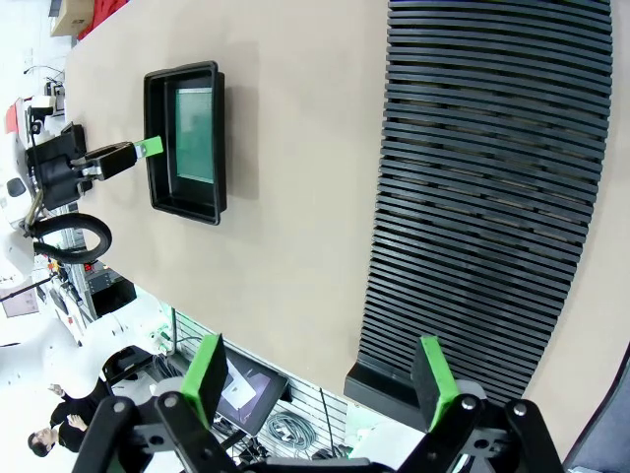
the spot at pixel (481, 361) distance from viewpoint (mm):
285
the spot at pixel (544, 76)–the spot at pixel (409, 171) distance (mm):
134
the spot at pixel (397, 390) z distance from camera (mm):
336
